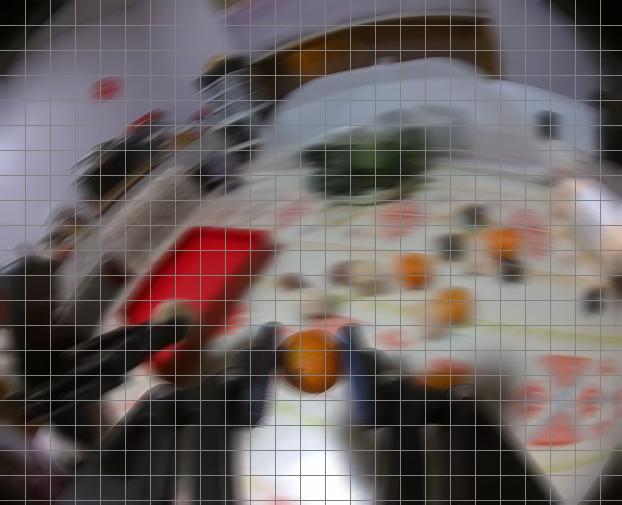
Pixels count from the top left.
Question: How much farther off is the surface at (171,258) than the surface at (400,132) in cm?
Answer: 10.0 cm.

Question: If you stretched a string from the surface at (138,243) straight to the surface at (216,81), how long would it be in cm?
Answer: 124.4 cm.

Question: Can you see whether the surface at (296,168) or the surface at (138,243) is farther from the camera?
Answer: The surface at (138,243).

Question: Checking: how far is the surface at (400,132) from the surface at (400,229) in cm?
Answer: 18.3 cm.

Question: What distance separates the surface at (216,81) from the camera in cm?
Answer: 112.8 cm.

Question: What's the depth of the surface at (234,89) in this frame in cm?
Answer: 114.4 cm.

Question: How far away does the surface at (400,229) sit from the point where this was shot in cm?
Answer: 28.5 cm.

